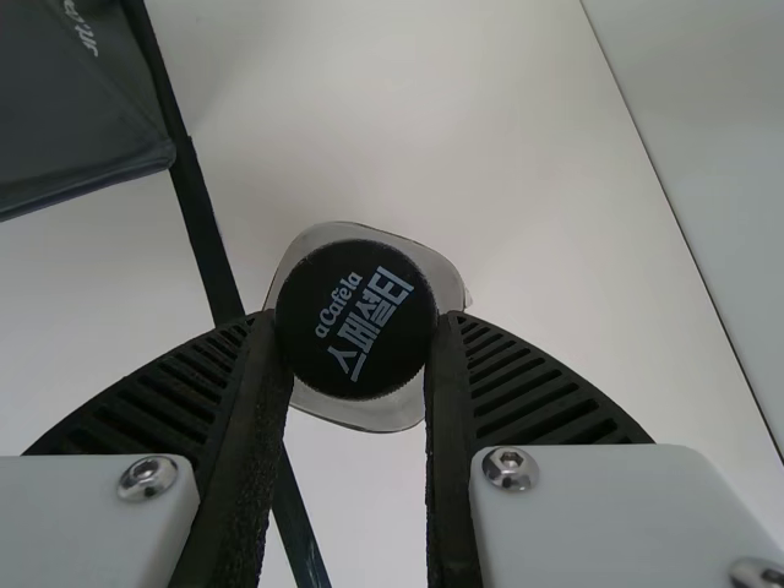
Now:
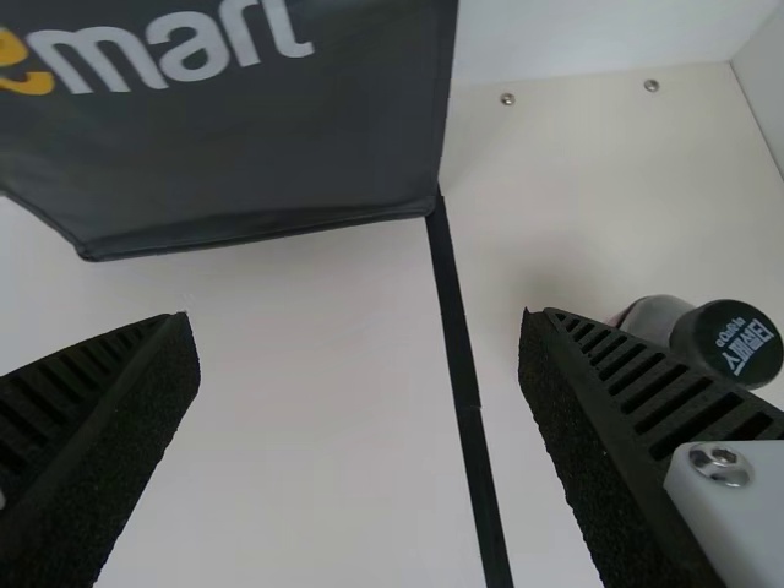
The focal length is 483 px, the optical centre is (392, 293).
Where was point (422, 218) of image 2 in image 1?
[165, 170]
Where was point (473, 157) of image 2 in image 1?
[224, 77]
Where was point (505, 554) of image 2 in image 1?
[317, 561]
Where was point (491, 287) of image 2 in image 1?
[265, 247]
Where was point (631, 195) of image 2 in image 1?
[429, 97]
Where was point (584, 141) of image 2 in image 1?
[366, 34]
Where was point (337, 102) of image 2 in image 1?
out of view
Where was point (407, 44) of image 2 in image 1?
out of view
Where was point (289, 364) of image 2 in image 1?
[16, 398]
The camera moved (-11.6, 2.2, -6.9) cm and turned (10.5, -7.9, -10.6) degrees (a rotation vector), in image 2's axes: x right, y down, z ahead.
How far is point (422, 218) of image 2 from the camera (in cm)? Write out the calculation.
Match in image 1: (165, 170)
Lens distortion: small
Corrected for the turn = (165, 170) rotated by (-10.5, 7.9, 10.6) degrees = (264, 234)
Disparity in x = 264 - 422 = -158 px
Pixels from centre = 264 - 392 = -128 px
Depth = (focal length * move right - pixels from centre * move ahead) / disparity = (483 * (-11.6) - (-128) * (-6.9)) / (-158) = (-5602.8 - 883.2) / (-158) = -6486 / (-158) = 41.1 cm
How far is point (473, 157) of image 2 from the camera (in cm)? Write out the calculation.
Match in image 1: (224, 77)
Lens distortion: small
Corrected for the turn = (224, 77) rotated by (-10.5, 7.9, 10.6) degrees = (334, 162)
Disparity in x = 334 - 473 = -139 px
Pixels from centre = 334 - 392 = -58 px
Depth = (focal length * move right - pixels from centre * move ahead) / disparity = (483 * (-11.6) - (-58) * (-6.9)) / (-139) = (-5602.8 - 400.2) / (-139) = -6003 / (-139) = 43.2 cm
